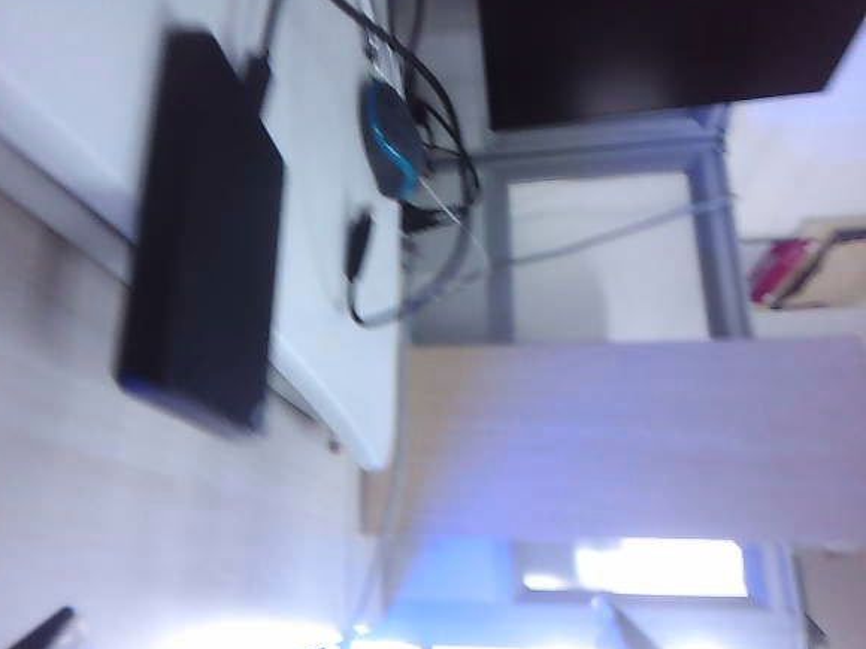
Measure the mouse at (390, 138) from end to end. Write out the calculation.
Real span ≈ 9.5 cm
Edges: (370, 77), (410, 196)
Span in pixels = √((410 - 370)² + (196 - 77)²) = 126 px
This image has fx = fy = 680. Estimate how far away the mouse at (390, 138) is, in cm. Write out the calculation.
Distance = focal length × real span / span in pixels = 680 × 9.5 / 126 = 51.3 cm
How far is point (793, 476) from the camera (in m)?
0.633
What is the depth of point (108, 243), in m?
0.241
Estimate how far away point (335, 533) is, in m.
0.604
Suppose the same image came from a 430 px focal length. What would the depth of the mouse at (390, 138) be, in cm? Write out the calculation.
Distance = focal length × real span / span in pixels = 430 × 9.5 / 126 = 32.4 cm
